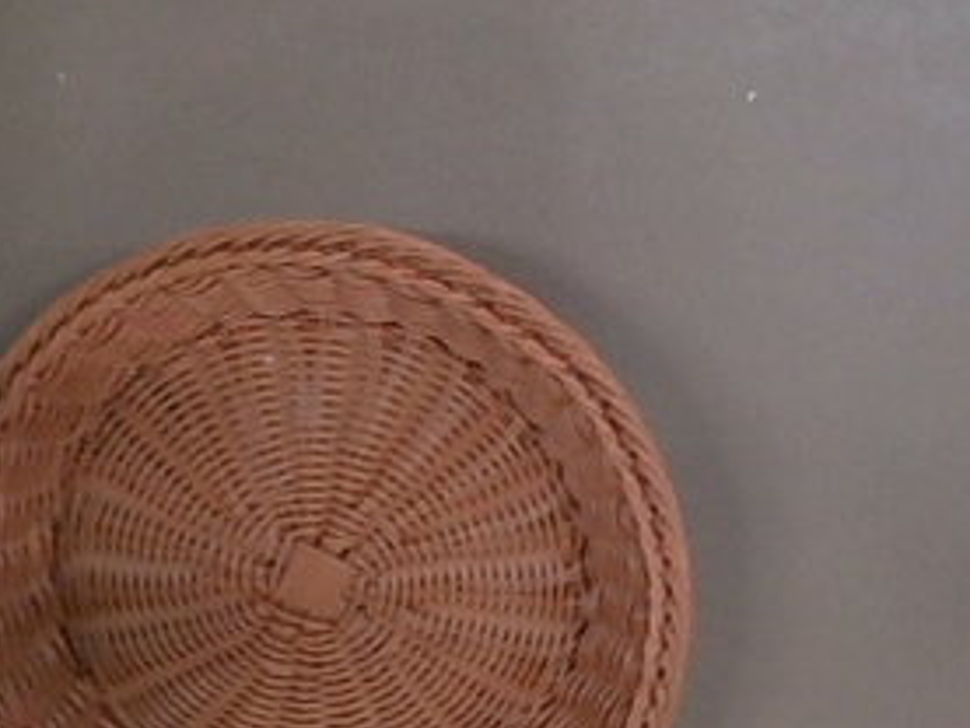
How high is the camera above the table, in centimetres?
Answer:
54.6
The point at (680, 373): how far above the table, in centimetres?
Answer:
0.0
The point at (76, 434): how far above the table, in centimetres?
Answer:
2.0
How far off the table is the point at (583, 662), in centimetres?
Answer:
2.4
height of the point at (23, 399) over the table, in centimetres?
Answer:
4.8
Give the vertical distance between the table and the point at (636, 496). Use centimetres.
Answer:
5.9
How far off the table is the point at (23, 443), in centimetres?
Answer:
3.8
